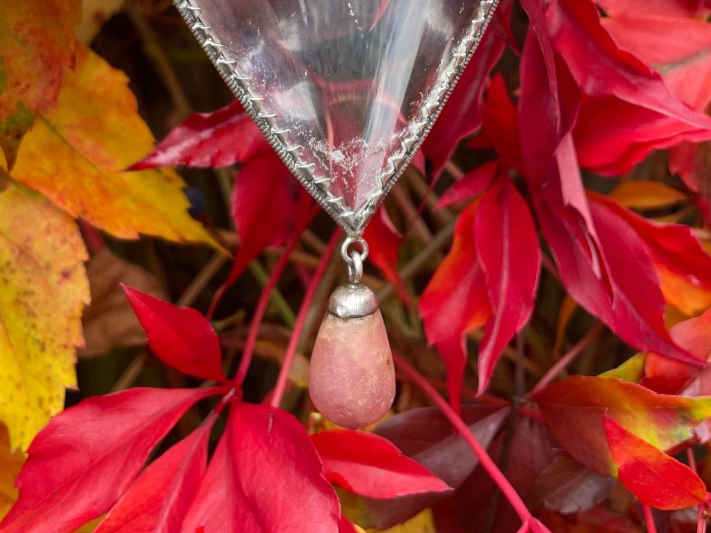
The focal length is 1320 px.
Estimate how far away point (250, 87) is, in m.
0.175
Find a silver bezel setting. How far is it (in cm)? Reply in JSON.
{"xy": [242, 83], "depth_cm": 17.5}
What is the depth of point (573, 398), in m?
0.183
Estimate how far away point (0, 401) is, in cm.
18.4
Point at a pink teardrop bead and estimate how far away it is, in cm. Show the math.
Location: (352, 370)
Edges: (352, 318), (352, 427)
Size in pixels = 427 − 318 = 109 px
Real size ≈ 1.4 cm
Depth = focal length × real size / size in pixels = 1320 × 1.4 / 109 = 17.0 cm
